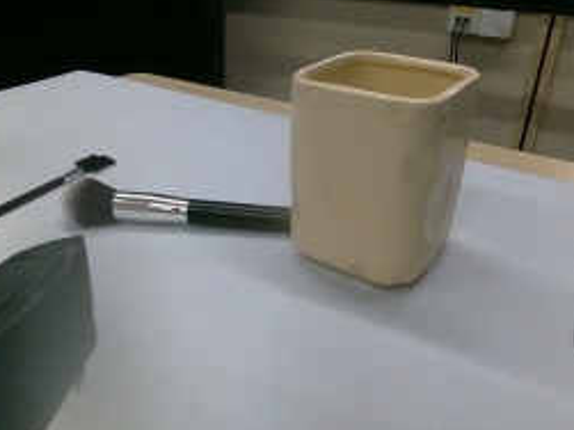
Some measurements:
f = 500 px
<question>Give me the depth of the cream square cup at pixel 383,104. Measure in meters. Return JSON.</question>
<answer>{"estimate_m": 0.224}</answer>
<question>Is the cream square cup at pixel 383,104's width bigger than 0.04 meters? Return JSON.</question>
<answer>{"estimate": true}</answer>
